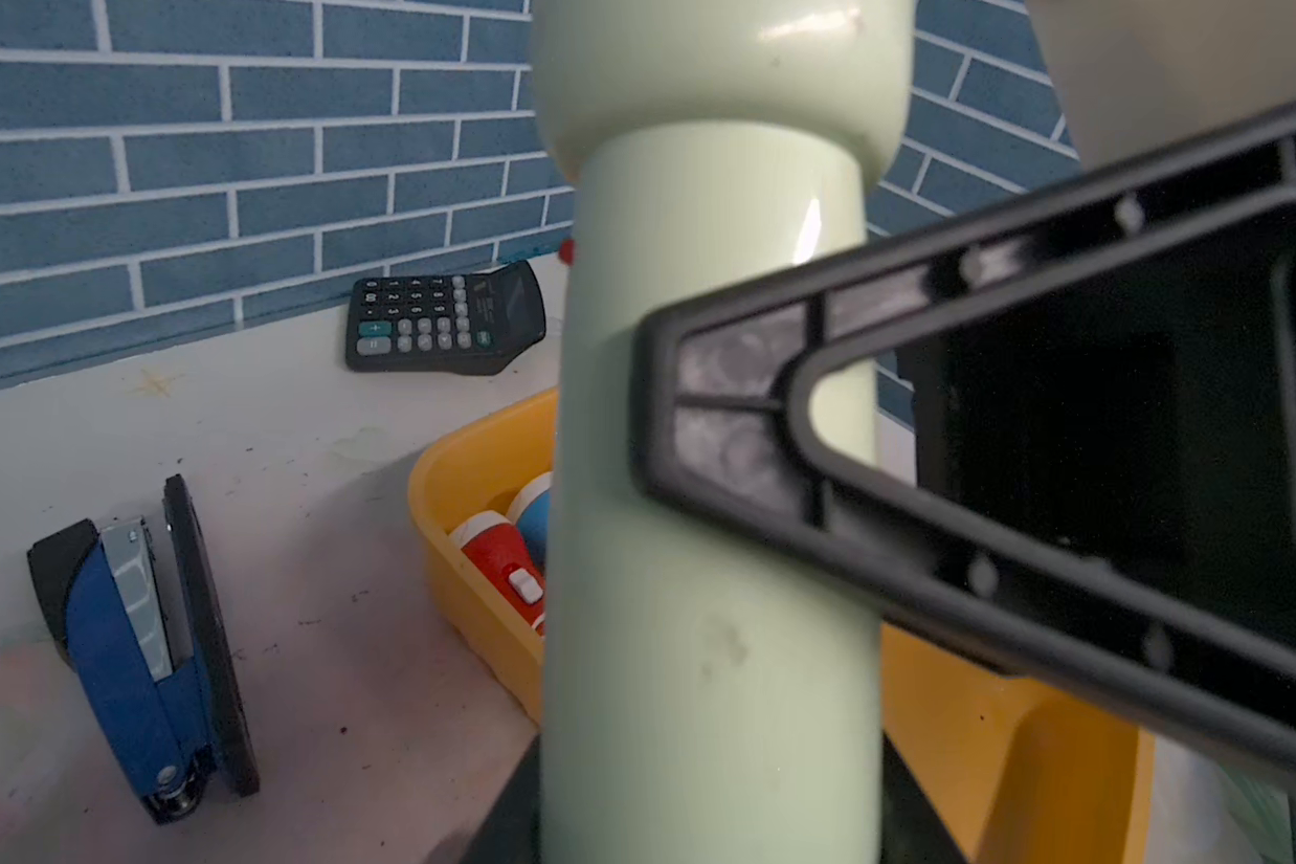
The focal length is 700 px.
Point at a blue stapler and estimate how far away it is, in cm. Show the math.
Position in the image: (139, 640)
Edge pixels: (107, 525), (190, 812)
Size in the image = sqrt((190 - 107)^2 + (812 - 525)^2) = 299 px
Actual size ≈ 13.0 cm
Depth = focal length * actual size / size in the image = 700 * 13.0 / 299 = 30.4 cm
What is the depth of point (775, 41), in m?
0.071
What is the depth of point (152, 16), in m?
0.409
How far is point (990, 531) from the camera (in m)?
0.064
